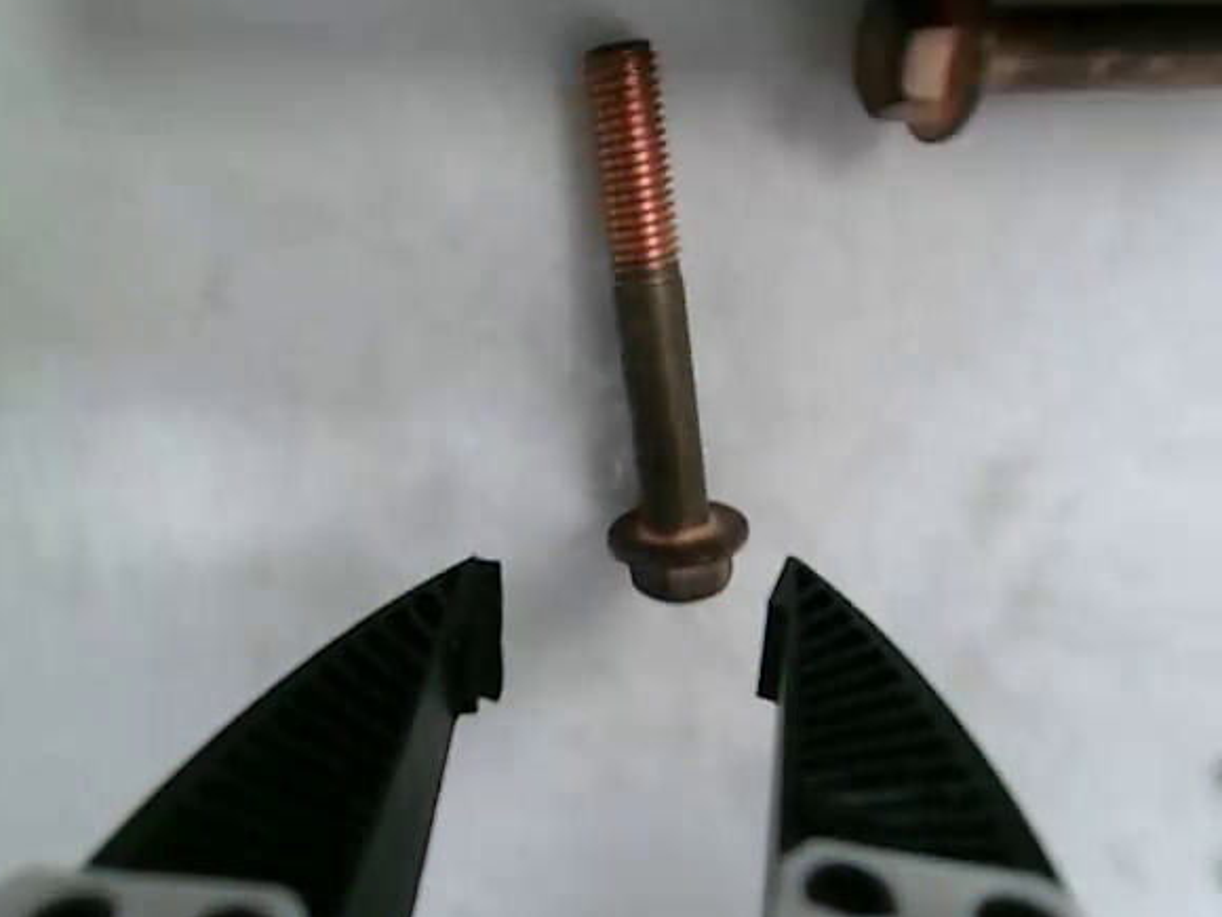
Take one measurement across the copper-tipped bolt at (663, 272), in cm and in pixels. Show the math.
True size: about 7.9 cm
Edge pixels: (653, 54), (680, 602)
Size in the image = sqrt((680 - 653)^2 + (602 - 54)^2) = 549 px
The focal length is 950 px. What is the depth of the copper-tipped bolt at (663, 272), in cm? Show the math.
Distance from the camera = focal length * true size / size in the image = 950 * 7.9 / 549 = 13.7 cm
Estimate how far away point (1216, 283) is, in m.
0.141
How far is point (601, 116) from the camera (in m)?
0.128
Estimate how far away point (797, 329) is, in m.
0.143
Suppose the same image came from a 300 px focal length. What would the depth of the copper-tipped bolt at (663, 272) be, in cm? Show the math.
Distance from the camera = focal length * true size / size in the image = 300 * 7.9 / 549 = 4.3 cm
